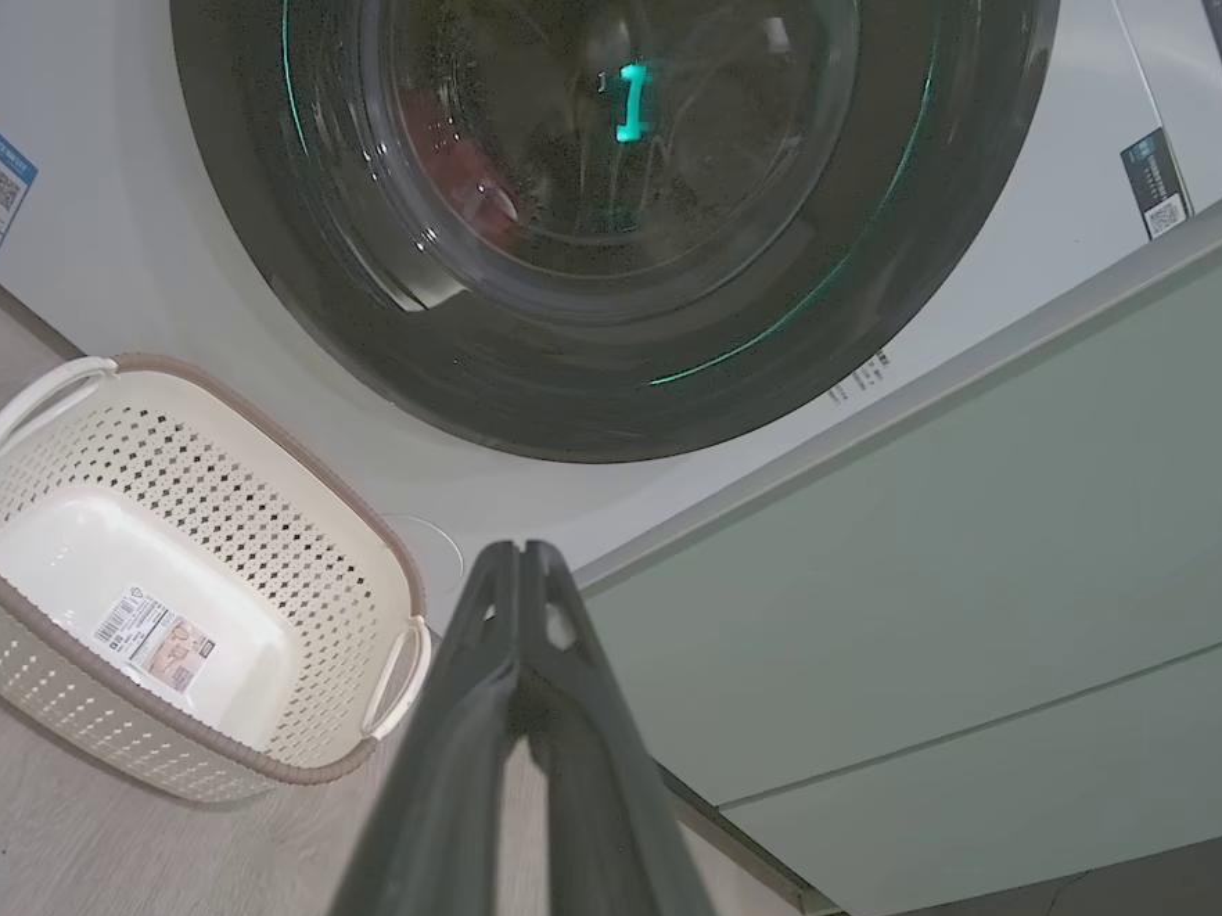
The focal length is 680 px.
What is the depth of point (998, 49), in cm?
34.2
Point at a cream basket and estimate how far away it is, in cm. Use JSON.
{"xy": [175, 584], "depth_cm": 56.6}
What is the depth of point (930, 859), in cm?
92.1
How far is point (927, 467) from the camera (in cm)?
53.3
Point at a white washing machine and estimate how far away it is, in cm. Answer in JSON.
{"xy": [581, 247], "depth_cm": 48.2}
